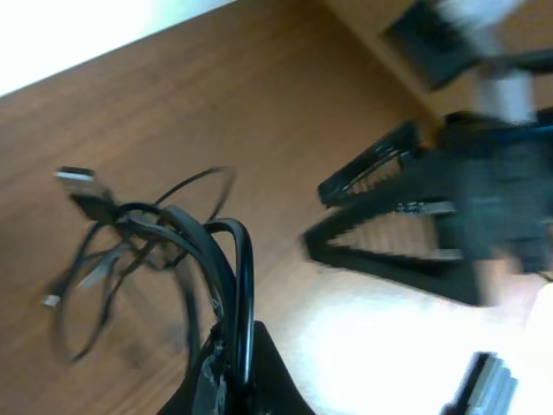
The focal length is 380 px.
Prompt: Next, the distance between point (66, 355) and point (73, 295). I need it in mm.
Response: approx 65mm

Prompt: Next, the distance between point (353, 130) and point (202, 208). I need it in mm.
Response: approx 335mm

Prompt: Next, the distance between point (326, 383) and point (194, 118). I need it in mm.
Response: approx 423mm

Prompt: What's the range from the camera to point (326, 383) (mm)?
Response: Close to 492mm.

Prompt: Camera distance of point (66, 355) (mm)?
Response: Somewhere near 385mm.

